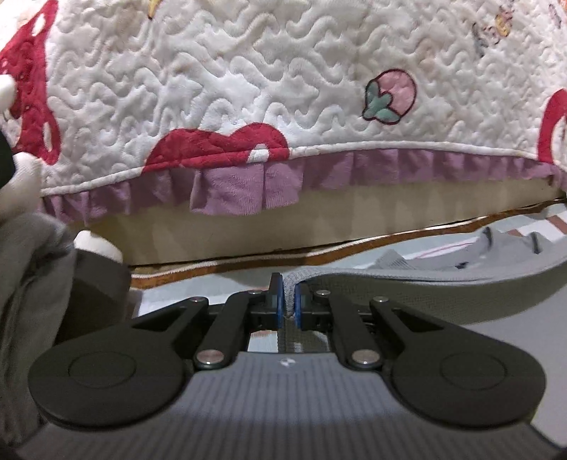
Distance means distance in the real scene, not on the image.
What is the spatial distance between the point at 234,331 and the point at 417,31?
337 millimetres

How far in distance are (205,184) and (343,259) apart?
7.15 inches

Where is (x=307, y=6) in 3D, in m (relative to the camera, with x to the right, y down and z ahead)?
(0.019, -0.197, 0.181)

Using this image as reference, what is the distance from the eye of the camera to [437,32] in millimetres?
222

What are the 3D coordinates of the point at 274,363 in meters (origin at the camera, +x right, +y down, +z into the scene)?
(-0.003, 0.037, 0.060)

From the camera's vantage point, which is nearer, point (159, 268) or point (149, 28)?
point (149, 28)

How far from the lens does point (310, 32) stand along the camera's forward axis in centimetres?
19.5

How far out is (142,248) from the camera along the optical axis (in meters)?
0.306

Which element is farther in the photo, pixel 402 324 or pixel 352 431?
pixel 402 324

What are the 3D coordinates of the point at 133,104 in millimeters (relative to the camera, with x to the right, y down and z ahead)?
(-126, -95, 173)

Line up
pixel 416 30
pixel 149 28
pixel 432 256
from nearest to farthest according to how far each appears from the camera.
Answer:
pixel 149 28 < pixel 416 30 < pixel 432 256

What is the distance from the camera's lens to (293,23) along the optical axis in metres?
0.187

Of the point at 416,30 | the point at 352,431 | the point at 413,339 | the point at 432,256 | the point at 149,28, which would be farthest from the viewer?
the point at 432,256

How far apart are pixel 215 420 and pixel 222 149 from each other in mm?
212

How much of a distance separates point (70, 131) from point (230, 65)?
0.501ft

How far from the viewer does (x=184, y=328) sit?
7.1cm

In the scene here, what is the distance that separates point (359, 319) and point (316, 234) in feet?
0.784

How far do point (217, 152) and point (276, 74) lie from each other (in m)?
0.087

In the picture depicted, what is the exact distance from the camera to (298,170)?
258mm

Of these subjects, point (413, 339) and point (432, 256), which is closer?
point (413, 339)

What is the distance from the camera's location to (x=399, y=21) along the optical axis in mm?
207

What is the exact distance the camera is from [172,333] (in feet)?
0.220

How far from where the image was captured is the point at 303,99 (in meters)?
0.227
